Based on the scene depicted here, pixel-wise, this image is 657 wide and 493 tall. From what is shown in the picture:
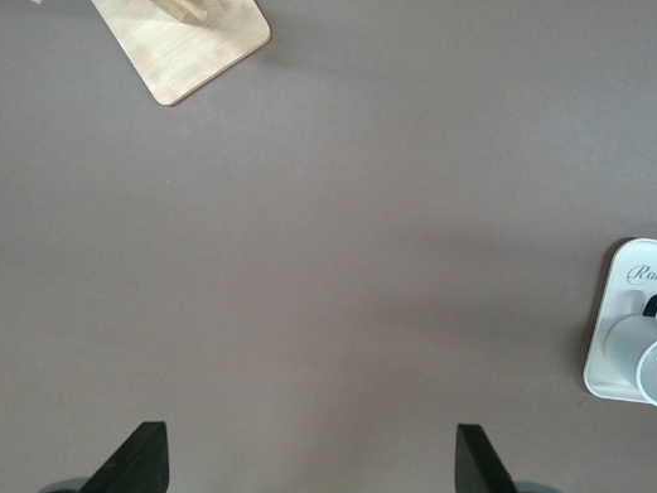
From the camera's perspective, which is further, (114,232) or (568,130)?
(114,232)

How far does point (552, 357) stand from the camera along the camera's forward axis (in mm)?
643

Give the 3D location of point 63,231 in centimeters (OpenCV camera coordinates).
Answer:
(-34.2, -1.9, 63.9)

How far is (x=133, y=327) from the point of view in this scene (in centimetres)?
65.8

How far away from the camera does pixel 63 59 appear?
1.976 feet

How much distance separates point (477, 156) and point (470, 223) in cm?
8.3

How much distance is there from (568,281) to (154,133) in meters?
0.559

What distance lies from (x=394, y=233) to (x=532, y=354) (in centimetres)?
25.2

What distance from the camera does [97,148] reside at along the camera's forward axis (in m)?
0.619

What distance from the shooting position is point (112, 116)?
61.2cm

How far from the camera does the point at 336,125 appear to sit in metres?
0.603

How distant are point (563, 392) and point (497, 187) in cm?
29.9

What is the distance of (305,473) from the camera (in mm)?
686

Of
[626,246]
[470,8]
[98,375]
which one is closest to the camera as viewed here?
[470,8]

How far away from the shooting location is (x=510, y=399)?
25.79 inches

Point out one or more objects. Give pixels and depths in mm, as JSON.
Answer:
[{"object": "tray", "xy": [612, 299], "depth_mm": 625}]

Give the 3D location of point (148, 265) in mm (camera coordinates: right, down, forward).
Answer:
(-235, 25, 643)

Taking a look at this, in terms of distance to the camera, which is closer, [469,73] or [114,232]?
[469,73]
